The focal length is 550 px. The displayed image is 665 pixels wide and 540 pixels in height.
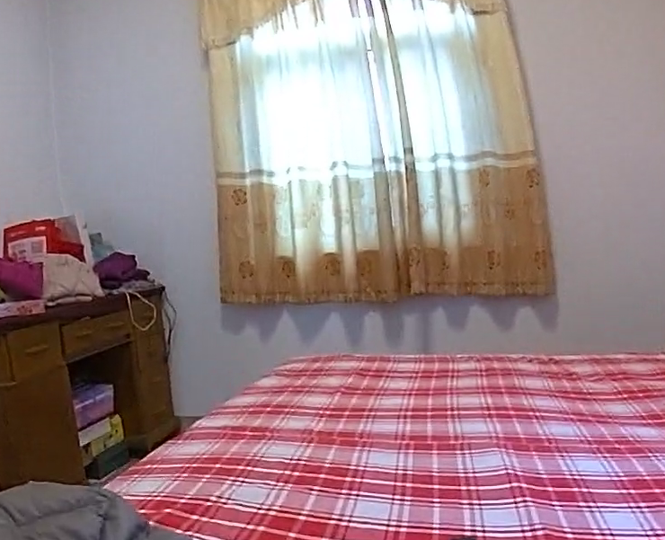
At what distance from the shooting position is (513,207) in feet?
7.527

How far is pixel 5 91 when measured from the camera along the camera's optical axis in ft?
7.638

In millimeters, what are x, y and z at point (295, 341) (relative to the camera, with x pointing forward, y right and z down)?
(2553, -174, 336)

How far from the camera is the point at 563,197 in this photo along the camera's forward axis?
2.280 meters

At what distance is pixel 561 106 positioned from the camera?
2.256 meters

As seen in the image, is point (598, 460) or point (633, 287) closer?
point (598, 460)

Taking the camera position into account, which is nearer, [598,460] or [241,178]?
[598,460]

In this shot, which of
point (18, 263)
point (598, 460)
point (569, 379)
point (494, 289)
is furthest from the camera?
point (494, 289)

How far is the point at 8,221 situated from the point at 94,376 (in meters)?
0.873

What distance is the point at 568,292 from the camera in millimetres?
2299

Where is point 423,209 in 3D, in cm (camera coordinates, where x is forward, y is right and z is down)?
(236.9, 40.1, -26.8)

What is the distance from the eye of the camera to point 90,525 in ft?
1.287

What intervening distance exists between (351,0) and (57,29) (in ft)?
5.566

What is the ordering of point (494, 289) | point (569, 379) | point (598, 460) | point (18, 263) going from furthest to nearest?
point (494, 289) → point (18, 263) → point (569, 379) → point (598, 460)

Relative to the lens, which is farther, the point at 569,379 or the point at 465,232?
the point at 465,232

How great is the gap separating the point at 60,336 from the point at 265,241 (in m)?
1.031

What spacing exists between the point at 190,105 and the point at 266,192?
0.614m

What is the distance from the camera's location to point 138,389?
7.581 feet

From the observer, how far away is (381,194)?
2388mm

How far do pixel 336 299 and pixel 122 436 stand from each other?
44.96 inches

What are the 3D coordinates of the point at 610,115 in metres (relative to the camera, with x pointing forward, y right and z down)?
(2.205, 1.285, -0.742)

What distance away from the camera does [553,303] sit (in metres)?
2.317

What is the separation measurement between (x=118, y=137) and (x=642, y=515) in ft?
9.074
